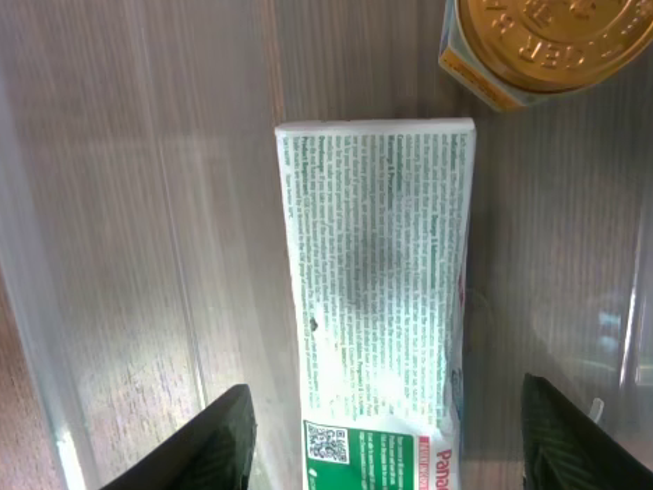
what depth is point [632, 126] at
Use a full sentence.
The photo places point [632, 126] at a depth of 5.2 inches.
Give the depth of point [243, 38] relative to the camera. Use a full sentence.
By my estimate, point [243, 38] is 5.8 inches from the camera.
Is the separation between point [92, 398] and the camera under 14 inches?
Yes.
What's the difference between how far point [73, 381] is and how far point [636, 145] is from the camera? Use a full sentence.
Point [73, 381] is more remote from the camera than point [636, 145] by 2.1 inches.
What depth would a depth sensor at the camera report for point [625, 35]? Use a full sentence.
Measured from the camera, point [625, 35] is 3.1 inches away.
Please report the distance between the lens and point [91, 245]. Use a full sentence.
From where the picture was taken, point [91, 245] is about 6.8 inches away.
Quick check: how far is point [625, 35] from point [92, 398]? Use a full sentence.
In the real scene, point [625, 35] and point [92, 398] are separated by 8.3 inches, point to point.
